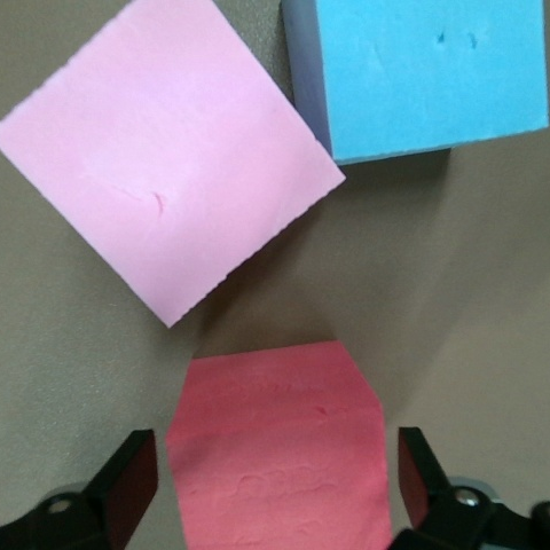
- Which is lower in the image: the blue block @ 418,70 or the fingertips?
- the fingertips
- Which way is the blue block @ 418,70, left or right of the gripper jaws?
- right
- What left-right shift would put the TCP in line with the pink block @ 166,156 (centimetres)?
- 2.3 cm left
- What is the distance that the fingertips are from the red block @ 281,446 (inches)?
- 1.6 in
